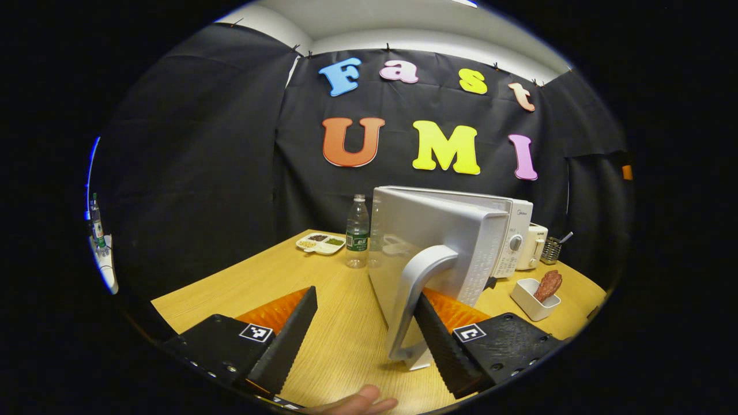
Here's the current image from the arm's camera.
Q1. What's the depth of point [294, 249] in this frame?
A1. 556 mm

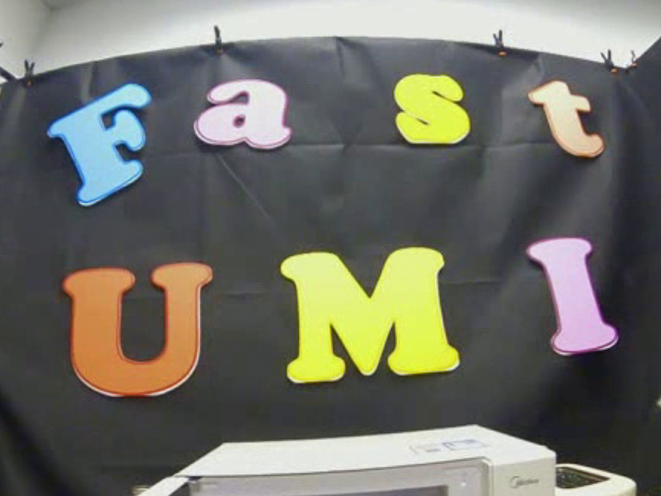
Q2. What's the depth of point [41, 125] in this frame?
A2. 1044 mm

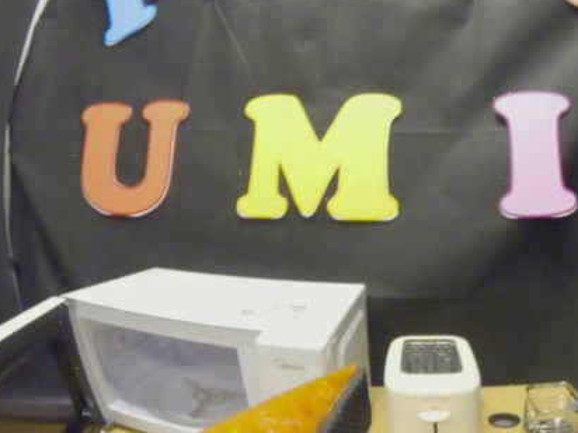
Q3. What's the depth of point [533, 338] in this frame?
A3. 821 mm

